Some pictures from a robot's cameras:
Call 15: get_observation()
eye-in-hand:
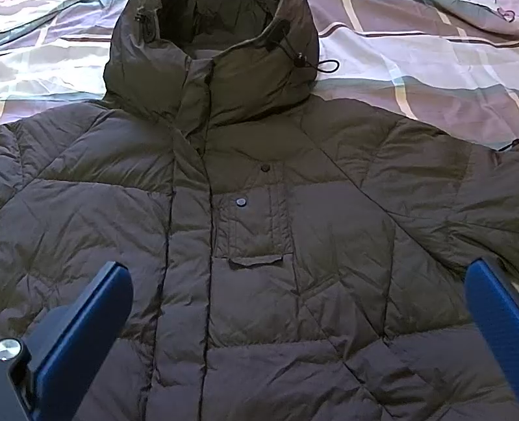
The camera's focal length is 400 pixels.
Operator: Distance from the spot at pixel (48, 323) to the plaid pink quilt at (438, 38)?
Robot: 28.4 inches.
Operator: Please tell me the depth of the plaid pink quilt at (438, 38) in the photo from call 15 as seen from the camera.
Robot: 24.1 inches.
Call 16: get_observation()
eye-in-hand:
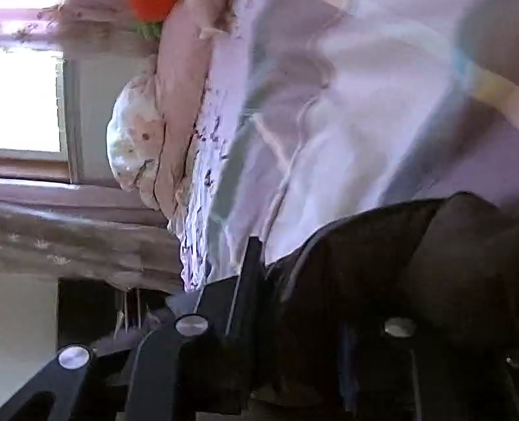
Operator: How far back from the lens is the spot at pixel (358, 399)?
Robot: 2.7 inches.
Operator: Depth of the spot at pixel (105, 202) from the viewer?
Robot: 65.3 inches.
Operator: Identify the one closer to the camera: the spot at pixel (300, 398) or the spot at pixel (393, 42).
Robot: The spot at pixel (300, 398).
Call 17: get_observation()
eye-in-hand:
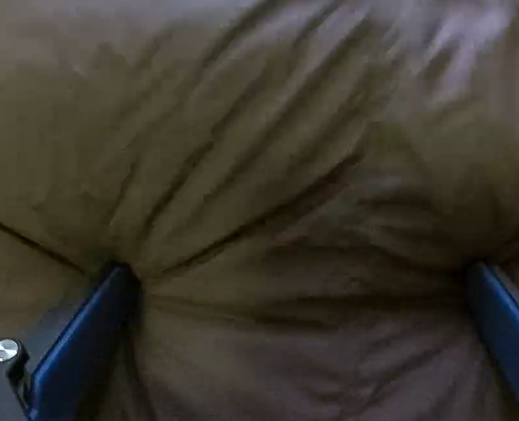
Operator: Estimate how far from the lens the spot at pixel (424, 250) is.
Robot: 3.9 inches.
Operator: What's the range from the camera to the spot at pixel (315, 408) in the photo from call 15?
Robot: 11.3 inches.
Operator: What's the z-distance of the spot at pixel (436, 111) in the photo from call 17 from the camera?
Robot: 3.6 inches.
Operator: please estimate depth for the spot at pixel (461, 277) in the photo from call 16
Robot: 3.0 inches.
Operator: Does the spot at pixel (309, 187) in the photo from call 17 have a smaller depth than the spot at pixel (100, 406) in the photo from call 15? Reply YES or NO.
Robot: YES.
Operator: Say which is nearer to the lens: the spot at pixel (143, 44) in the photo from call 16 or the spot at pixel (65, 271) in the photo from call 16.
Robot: The spot at pixel (143, 44) in the photo from call 16.
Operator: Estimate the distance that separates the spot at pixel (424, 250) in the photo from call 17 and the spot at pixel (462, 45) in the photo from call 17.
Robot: 2.3 inches.
